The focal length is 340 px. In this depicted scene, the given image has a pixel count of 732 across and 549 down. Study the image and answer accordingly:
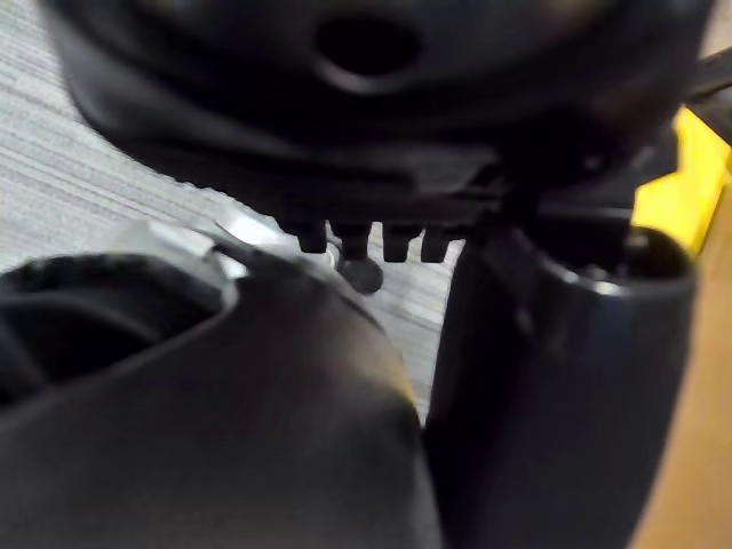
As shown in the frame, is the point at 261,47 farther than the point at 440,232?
No

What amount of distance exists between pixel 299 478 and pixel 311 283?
10.2cm

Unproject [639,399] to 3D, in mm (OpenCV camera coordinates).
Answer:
(35, 14, 47)

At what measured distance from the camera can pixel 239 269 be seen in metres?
0.12

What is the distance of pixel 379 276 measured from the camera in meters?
0.59

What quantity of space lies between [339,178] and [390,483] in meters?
0.05

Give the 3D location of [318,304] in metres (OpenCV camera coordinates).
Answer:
(-0.018, 0.003, 0.102)

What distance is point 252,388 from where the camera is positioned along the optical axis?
5.2 cm

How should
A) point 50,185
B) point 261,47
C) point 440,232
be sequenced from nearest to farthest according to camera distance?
point 261,47 < point 440,232 < point 50,185

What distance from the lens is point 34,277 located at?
5.1cm

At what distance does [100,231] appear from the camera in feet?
1.71

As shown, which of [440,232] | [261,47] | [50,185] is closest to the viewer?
[261,47]

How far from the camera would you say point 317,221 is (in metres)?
0.08

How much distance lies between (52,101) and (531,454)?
712mm

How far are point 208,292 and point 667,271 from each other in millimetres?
76

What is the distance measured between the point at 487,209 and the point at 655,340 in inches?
1.23

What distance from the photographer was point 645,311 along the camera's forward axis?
43 millimetres

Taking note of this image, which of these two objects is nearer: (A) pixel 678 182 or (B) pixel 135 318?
(B) pixel 135 318

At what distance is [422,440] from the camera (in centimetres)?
6.3

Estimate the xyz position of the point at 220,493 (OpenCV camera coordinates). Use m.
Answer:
(-0.018, 0.022, 0.038)

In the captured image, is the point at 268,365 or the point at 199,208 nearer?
the point at 268,365

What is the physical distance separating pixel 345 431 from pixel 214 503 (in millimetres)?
21

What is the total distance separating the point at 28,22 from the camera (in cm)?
45.0
